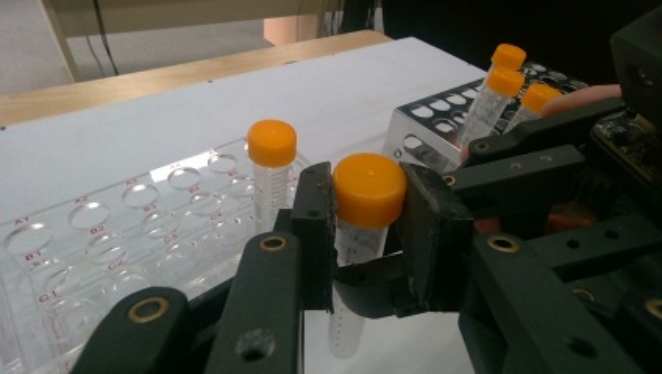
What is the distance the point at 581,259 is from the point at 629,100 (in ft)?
0.219

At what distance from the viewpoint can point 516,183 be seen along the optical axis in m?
0.122

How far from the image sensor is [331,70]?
0.478 meters

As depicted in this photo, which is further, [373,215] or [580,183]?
[580,183]

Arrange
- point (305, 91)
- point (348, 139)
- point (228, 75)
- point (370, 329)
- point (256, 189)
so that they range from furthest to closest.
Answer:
point (228, 75) > point (305, 91) > point (348, 139) > point (370, 329) > point (256, 189)

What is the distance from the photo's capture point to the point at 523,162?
0.123 metres

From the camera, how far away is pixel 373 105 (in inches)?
16.52

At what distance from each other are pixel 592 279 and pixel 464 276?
0.036 m

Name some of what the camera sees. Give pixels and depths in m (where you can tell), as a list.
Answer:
- orange cap [369,189]: 0.099 m
- clear rack [117,226]

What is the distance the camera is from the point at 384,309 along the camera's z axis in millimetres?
111

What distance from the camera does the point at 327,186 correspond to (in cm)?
9.4

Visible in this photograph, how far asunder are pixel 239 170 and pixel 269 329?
159mm

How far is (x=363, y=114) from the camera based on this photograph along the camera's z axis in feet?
1.320

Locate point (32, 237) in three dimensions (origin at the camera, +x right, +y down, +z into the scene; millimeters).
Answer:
(-134, 23, 150)

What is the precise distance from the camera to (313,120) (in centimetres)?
37.8

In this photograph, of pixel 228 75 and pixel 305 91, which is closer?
pixel 305 91

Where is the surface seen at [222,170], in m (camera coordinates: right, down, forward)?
(-0.064, -0.010, 0.199)

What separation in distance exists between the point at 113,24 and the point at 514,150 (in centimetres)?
156.3
